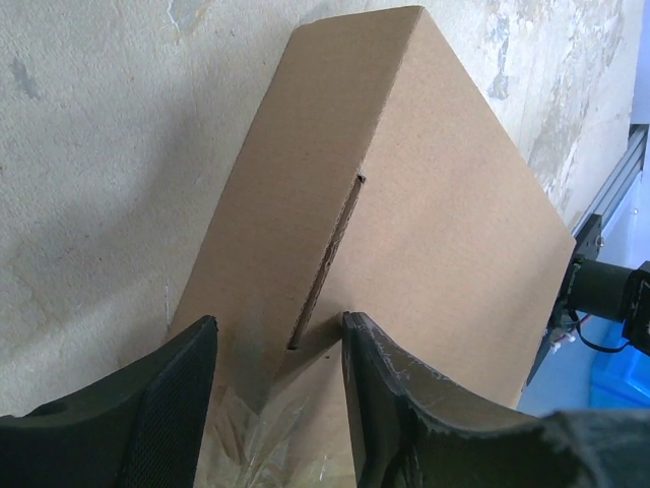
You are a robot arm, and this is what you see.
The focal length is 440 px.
[request] What is the Euclidean distance between the cardboard at (418,203) and the point at (109,280) in inches? No need to be exact. Say it as you would aloud.
[reply] five inches
[request] What is the depth value of the cardboard at (418,203) in inches? No need to be exact. Say it as you would aloud.
[reply] seven inches
[request] Quick one: depth of the point at (113,271) in inches? No need to be exact. Say it as you would aloud.
[reply] six inches
[request] Tell me if the point at (266,39) is nearer to the camera than 10 inches. (yes/no)
[reply] yes
[request] Which has the lower depth value, the point at (486,78) or the point at (213,389)?
[reply] the point at (213,389)
[request] Are the camera and the point at (37,35) separated by more than 7 inches? (yes/no)
[reply] no
[request] Find which of the point at (109,280) and the point at (173,389) lies farther from the camera.
[reply] the point at (109,280)
[request] Calculate the distance from the point at (213,389) to the point at (37,35). Use inches. No need to be exact. Say it as you would aloud.
[reply] five inches
